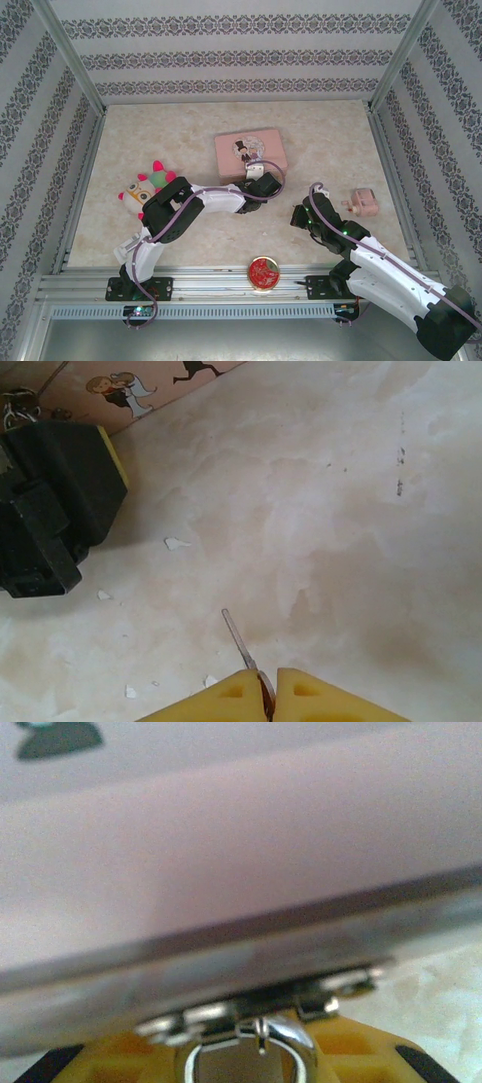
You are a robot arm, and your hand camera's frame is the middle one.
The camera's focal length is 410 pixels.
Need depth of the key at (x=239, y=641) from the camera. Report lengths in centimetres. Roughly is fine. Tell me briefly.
About 19 cm.
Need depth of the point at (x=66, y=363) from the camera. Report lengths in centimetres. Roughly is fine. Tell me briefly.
About 19 cm.
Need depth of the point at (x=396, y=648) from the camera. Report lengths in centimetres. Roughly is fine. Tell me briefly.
About 16 cm.
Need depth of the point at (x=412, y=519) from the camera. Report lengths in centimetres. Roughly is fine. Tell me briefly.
About 16 cm.
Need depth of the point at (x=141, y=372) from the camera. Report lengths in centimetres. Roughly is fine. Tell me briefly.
About 20 cm.
